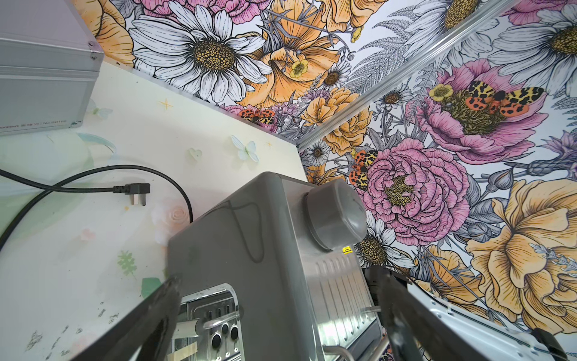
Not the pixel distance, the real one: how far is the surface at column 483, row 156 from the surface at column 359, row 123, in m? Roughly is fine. It's about 0.41 m.
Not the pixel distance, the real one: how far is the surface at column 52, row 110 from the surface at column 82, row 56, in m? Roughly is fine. It's about 0.10 m.
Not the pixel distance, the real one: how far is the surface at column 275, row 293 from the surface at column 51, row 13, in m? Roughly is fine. It's about 0.39 m.
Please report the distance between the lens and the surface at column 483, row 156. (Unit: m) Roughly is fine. 0.60 m from the camera.
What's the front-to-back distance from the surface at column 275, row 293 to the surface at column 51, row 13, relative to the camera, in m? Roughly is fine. About 0.04 m.
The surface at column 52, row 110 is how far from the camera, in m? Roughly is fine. That's 0.29 m.
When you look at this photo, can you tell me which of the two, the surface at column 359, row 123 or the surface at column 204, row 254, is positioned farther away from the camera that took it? The surface at column 359, row 123 is farther.
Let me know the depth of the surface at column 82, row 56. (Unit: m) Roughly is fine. I'd say 0.25 m.
